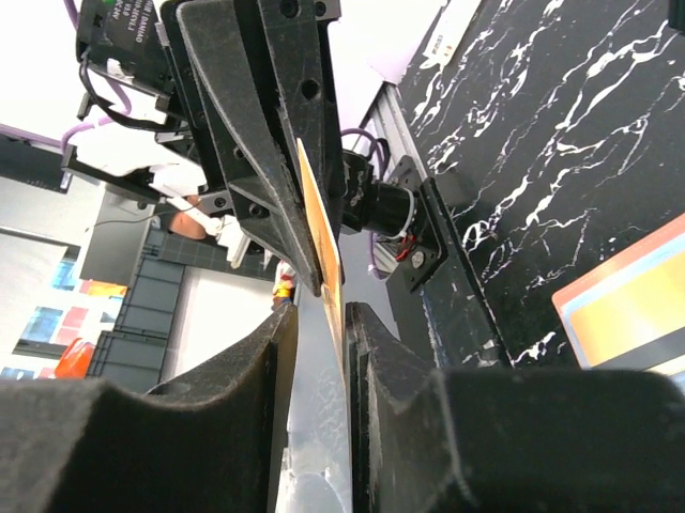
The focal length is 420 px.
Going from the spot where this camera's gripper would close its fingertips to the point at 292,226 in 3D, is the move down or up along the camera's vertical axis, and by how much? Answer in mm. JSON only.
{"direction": "up", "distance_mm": 30}

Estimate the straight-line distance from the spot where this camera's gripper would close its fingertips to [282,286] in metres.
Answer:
0.769

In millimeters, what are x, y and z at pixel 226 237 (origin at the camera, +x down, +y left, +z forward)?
(-80, 412, 1482)

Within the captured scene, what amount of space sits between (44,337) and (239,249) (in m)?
1.856

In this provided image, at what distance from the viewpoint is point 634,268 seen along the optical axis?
247 millimetres

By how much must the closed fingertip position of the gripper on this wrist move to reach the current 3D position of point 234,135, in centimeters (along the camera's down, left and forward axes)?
(-6.6, 3.4, 1.6)

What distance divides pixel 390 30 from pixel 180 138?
450 mm

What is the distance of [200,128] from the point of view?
7.76 inches

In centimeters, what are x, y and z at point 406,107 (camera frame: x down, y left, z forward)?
(-22.8, -9.4, 62.6)

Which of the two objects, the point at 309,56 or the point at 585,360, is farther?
the point at 585,360

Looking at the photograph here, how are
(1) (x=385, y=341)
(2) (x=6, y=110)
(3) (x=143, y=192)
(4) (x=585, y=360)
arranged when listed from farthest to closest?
(2) (x=6, y=110) → (3) (x=143, y=192) → (4) (x=585, y=360) → (1) (x=385, y=341)

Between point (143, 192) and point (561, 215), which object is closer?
point (561, 215)

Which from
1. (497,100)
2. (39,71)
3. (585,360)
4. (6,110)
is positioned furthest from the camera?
(6,110)

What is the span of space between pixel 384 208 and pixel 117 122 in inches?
11.03

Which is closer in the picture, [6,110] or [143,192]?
[143,192]

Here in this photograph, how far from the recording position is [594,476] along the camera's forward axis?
2.9 centimetres

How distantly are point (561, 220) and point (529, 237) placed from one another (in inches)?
1.23

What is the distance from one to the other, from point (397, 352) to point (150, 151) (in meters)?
0.387

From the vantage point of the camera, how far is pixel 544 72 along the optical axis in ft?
1.222

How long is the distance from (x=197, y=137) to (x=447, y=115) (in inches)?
15.02

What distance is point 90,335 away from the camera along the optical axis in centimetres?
261.3

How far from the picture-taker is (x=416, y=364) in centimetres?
8.6

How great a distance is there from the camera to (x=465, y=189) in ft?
1.439

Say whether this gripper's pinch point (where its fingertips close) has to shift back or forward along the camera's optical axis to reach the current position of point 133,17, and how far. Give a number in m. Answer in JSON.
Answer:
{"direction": "forward", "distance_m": 0.072}

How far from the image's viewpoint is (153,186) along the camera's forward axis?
19.57 inches

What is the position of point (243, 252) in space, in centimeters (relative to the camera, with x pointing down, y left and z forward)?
(-2.8, 36.0, 151.9)

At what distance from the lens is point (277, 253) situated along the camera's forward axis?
0.187 metres
